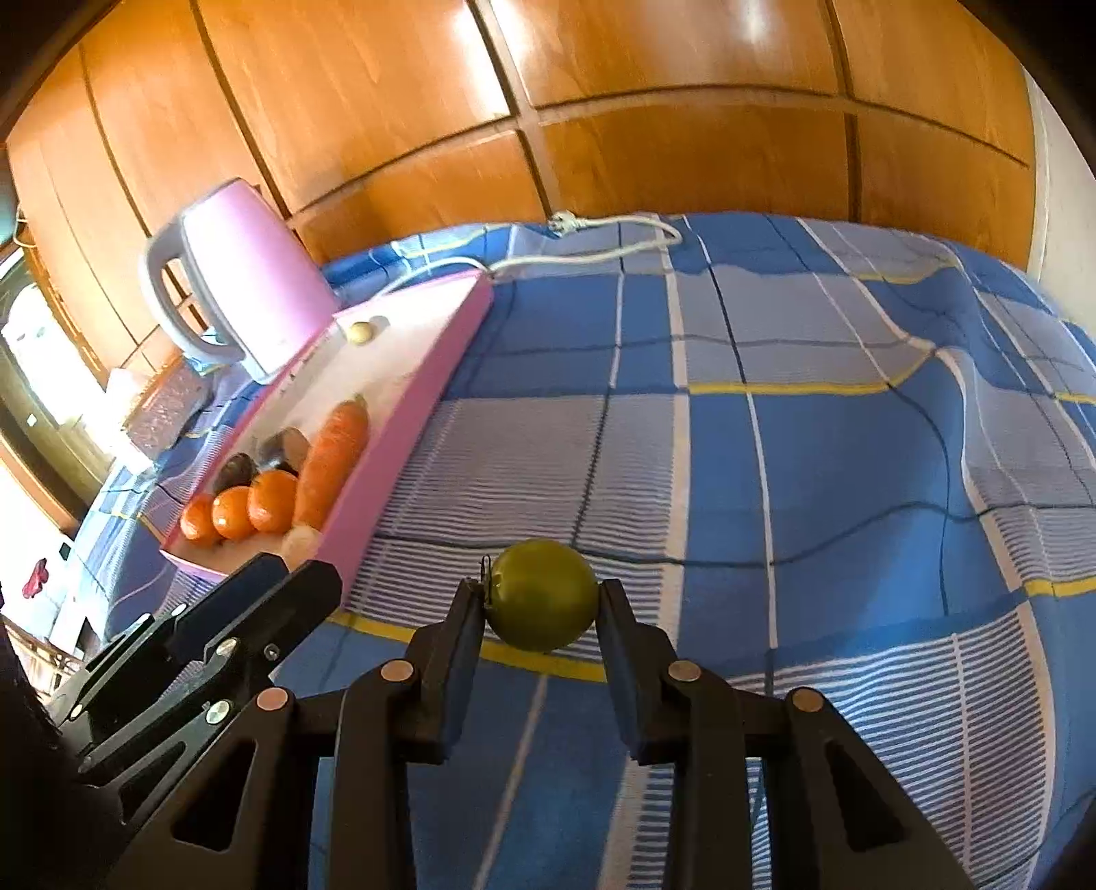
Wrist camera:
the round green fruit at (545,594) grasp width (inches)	1.2
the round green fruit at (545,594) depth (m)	0.104
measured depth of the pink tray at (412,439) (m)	0.234
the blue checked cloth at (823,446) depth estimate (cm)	16.7
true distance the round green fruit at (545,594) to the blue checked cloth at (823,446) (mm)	154
